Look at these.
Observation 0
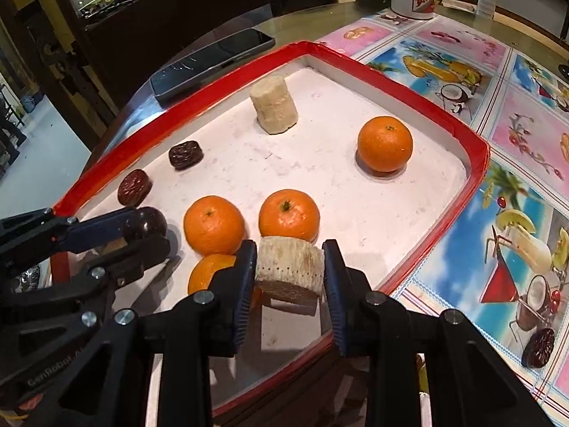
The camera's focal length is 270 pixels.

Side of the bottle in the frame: right.
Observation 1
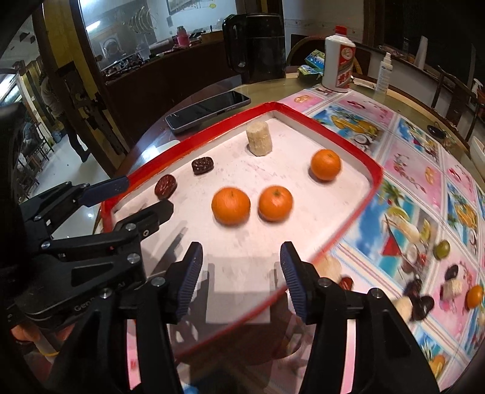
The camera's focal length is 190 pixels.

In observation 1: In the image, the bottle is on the right.
